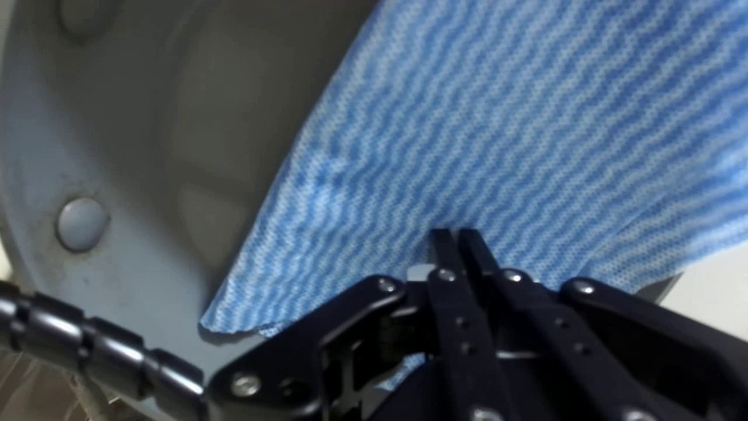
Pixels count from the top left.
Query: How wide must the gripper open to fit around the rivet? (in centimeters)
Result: around 1.5 centimeters
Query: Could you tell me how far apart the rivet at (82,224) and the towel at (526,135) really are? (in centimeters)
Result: around 13.6 centimeters
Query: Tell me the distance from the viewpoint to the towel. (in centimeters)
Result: around 14.0 centimeters
